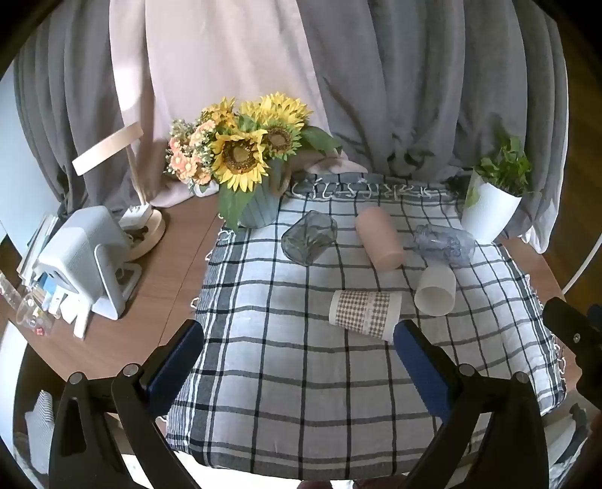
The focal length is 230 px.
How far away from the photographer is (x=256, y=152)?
0.993ft

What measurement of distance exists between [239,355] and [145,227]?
0.40m

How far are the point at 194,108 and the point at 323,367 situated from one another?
1.842 feet

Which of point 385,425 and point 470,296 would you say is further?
point 470,296

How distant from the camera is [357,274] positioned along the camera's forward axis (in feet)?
1.30

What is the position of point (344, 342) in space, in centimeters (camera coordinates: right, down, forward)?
(6.6, 12.5, 31.2)

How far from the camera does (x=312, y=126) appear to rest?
45.1cm

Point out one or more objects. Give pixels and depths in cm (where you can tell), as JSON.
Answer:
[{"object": "pink cup", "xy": [379, 238], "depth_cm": 38.1}, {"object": "white cup", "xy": [435, 290], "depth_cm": 30.1}, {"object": "white potted plant", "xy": [493, 199], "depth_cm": 34.9}, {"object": "sunflower vase", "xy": [248, 177], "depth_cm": 32.8}, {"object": "dark glass", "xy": [309, 237]}, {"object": "checked paper cup", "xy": [363, 311], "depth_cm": 28.6}]

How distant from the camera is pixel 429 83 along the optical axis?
1.139ft

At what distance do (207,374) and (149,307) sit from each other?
0.19 metres

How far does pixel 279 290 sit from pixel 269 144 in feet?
0.76

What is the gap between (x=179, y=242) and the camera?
494 mm

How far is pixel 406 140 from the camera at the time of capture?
47.3 centimetres

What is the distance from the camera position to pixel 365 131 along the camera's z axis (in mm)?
475

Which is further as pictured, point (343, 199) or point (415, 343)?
point (343, 199)

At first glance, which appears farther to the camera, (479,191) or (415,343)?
(479,191)

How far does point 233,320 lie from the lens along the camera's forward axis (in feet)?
1.13

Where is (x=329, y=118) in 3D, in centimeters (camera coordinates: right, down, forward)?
(8.0, -35.6, 52.1)
